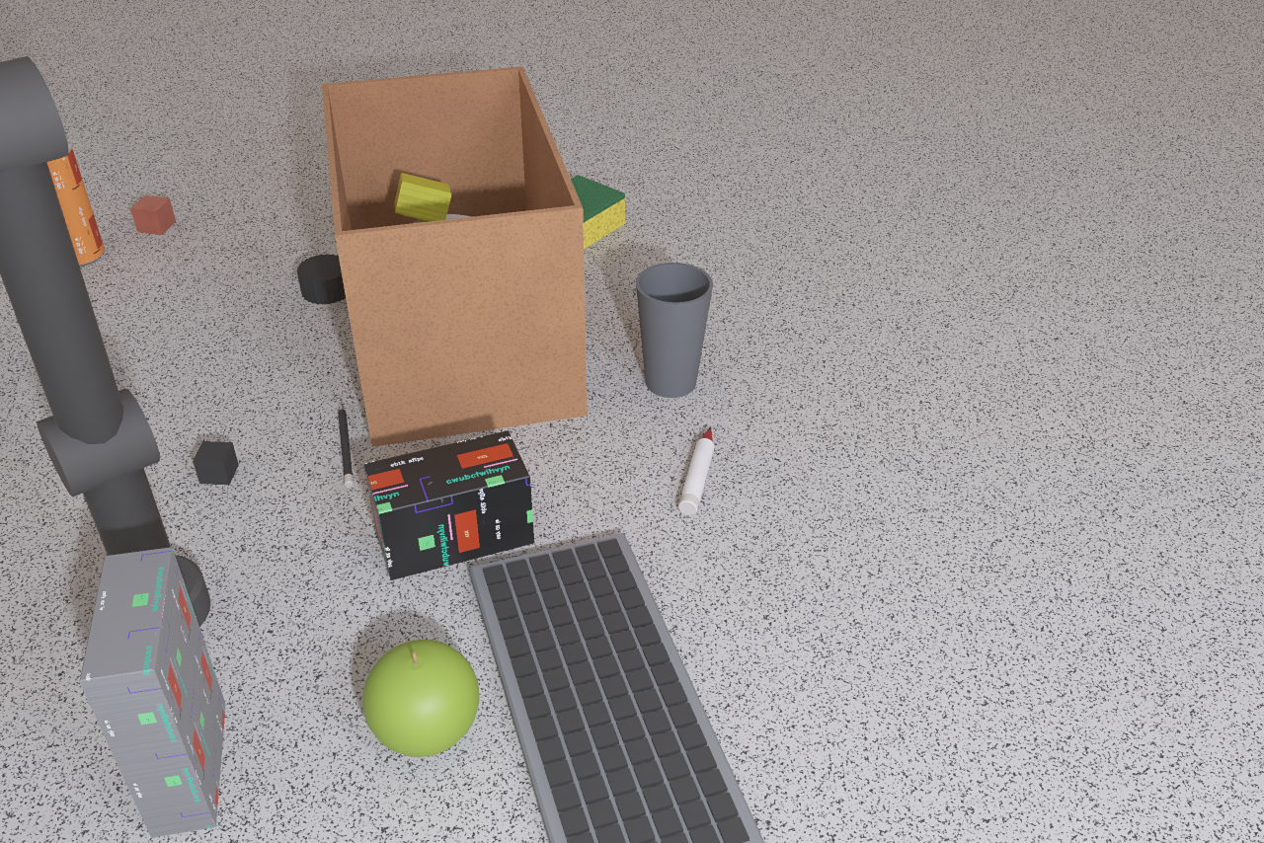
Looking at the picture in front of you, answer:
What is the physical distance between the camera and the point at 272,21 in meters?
1.873

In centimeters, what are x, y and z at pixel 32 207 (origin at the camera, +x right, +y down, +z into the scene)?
(-33.1, -11.8, 64.6)

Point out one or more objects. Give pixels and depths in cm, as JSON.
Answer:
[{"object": "cap", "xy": [321, 279], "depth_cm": 122.7}]

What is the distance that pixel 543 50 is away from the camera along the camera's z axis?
5.860 ft

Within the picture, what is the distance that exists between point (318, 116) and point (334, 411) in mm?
658

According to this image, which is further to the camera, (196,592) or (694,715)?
(196,592)

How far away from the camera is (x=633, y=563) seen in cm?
93.5

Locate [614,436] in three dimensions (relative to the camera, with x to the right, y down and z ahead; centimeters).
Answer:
(-1.6, 1.4, 107.8)

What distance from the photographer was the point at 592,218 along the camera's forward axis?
132.2cm

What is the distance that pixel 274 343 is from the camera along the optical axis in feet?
3.901

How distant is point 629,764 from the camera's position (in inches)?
31.11

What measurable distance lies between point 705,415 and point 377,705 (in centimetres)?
45.1

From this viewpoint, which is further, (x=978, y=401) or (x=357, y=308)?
(x=978, y=401)

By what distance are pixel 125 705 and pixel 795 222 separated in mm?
948

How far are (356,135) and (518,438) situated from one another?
0.369m

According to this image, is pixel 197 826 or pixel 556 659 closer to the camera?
pixel 197 826

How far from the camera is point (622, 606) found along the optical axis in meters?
0.899

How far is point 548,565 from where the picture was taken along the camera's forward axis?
929mm
